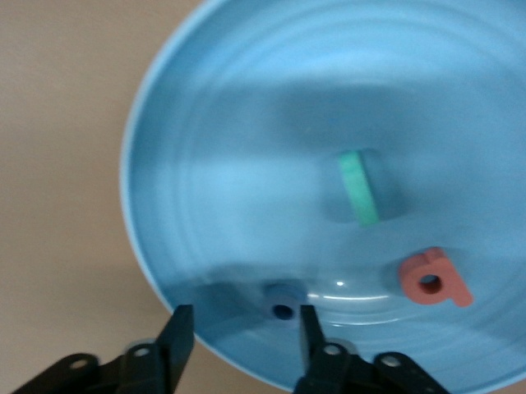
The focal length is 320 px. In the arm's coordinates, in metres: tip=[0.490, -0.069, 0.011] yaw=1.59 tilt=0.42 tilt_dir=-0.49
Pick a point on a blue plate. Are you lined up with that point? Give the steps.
Blue plate: pixel (261, 90)
Spot straight below the gripper: (249, 309)
Error right in the image ≈ 0.008 m
Error up in the image ≈ 0.111 m
Image right, in the arm's axes = (cos(yaw), sin(yaw)) = (cos(1.59), sin(1.59)) = (-0.019, 1.000)
Image up, in the arm's axes = (-sin(yaw), cos(yaw)) = (-1.000, -0.019)
Move = error right × image right + error up × image up = 0.008 × (-0.019, 1.000) + 0.111 × (-1.000, -0.019) = (-0.111, 0.006) m
New position = tip + move = (0.490, -0.069) + (-0.111, 0.006) = (0.379, -0.063) m
Distance to move = √((-0.111)² + 0.006²) = 0.111 m
Lined up (within 0.02 m)? 0.111 ≥ 0.02, so no
